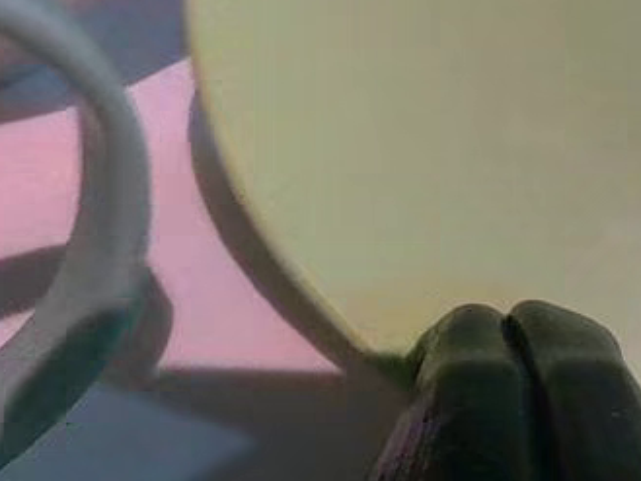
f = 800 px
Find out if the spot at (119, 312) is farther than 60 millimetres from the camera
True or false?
true
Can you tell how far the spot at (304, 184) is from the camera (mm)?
Its depth is about 113 millimetres.
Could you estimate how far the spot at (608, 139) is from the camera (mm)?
Its depth is about 111 millimetres.
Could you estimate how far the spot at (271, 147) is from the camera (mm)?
The spot at (271, 147) sits about 115 millimetres away.
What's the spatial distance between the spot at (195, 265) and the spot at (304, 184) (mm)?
Estimated: 22 millimetres.
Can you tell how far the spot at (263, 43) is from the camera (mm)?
It's about 118 millimetres away.
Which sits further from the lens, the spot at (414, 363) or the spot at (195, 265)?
The spot at (195, 265), it's more distant.
